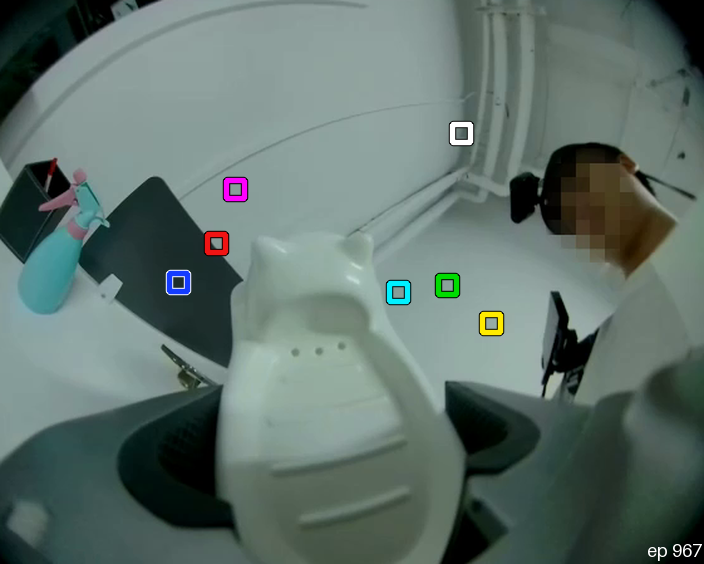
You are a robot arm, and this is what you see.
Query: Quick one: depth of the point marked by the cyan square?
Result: 1.142 m
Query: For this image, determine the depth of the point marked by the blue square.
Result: 0.297 m
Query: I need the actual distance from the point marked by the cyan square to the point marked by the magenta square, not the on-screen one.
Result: 0.976 m
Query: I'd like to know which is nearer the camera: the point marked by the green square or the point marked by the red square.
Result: the point marked by the red square
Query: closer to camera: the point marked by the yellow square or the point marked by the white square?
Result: the point marked by the yellow square
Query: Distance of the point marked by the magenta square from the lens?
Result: 0.494 m
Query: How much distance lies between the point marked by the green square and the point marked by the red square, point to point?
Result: 1.231 m
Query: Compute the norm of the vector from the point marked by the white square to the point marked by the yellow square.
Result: 1.368 m
